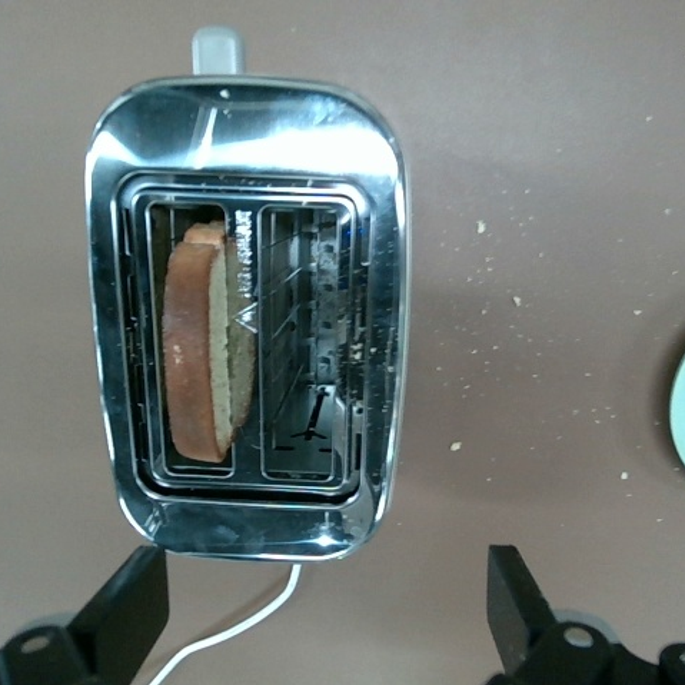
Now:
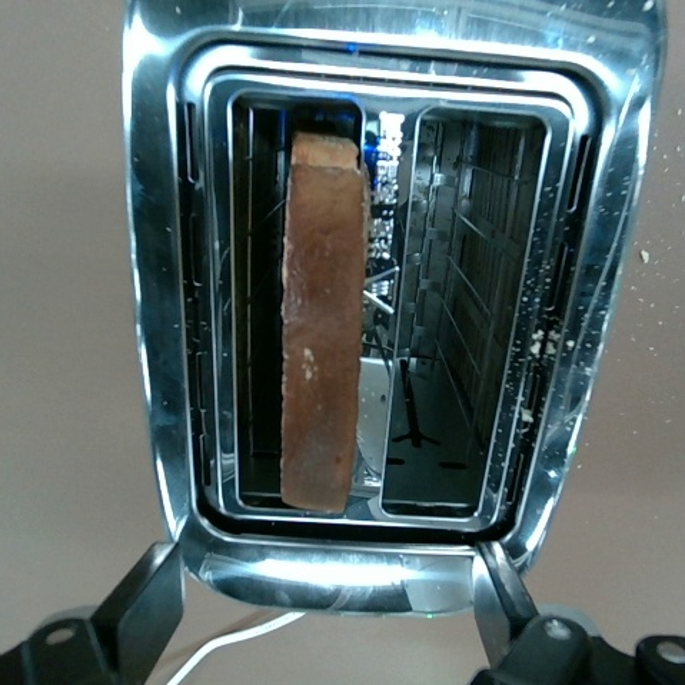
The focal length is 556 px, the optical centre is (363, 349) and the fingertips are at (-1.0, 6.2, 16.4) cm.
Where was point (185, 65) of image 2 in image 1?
[121, 187]
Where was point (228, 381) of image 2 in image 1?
[153, 382]
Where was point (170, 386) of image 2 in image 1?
[116, 386]
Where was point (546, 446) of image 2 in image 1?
[370, 424]
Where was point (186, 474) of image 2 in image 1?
[129, 448]
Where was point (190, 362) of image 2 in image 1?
[130, 371]
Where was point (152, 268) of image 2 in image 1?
[103, 308]
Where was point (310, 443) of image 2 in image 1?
[184, 405]
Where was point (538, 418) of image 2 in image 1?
[363, 404]
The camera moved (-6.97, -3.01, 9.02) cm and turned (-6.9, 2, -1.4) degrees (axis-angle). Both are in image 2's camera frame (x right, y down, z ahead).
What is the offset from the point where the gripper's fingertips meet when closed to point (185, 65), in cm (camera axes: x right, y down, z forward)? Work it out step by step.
In image 1: (121, 187)
Lens distortion: small
With the camera's turn undone = (121, 187) rotated by (6.9, -2, 1.4) degrees = (91, 101)
Disparity in x = 91 - 185 = -94 px
Pixels from centre = 91 - 363 = -272 px
Depth = (focal length · move right - pixels from centre · move ahead) / disparity = (556 · (-6.97) - (-272) · 9.02) / (-94) = (-3875.32 - (-2453.44)) / (-94) = -1421.88 / (-94) = 15.1 cm
Right of the camera = (x - centre x) · depth / focal length = (185 - 363) · 15.1 / 556 = -4.8 cm
Down from the camera = (y - centre y) · depth / focal length = (65 - 349) · 15.1 / 556 = -7.7 cm
From the fingertips = (right, down, depth) - fingertips = (-4.8, -7.7, 15.1) - (-1.0, 6.2, 16.4) = (-3.8, -13.9, -1.3) cm
Between the fingers? no
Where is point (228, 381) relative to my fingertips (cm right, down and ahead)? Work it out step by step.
In image 1: (153, 382)
Lens distortion: small
With the camera's turn undone = (153, 382) rotated by (6.9, -2, 1.4) degrees = (130, 309)
Disparity in x = 130 - 228 = -98 px
Pixels from centre = 130 - 363 = -233 px
Depth = (focal length · move right - pixels from centre · move ahead) / disparity = (556 · (-6.97) - (-233) · 9.02) / (-98) = (-3875.32 - (-2101.66)) / (-98) = -1773.66 / (-98) = 18.1 cm
Right of the camera = (x - centre x) · depth / focal length = (228 - 363) · 18.1 / 556 = -4.4 cm
Down from the camera = (y - centre y) · depth / focal length = (381 - 349) · 18.1 / 556 = 1.0 cm
From the fingertips = (right, down, depth) - fingertips = (-4.4, 1.0, 18.1) - (-1.0, 6.2, 16.4) = (-3.4, -5.2, 1.7) cm
Between the fingers? no
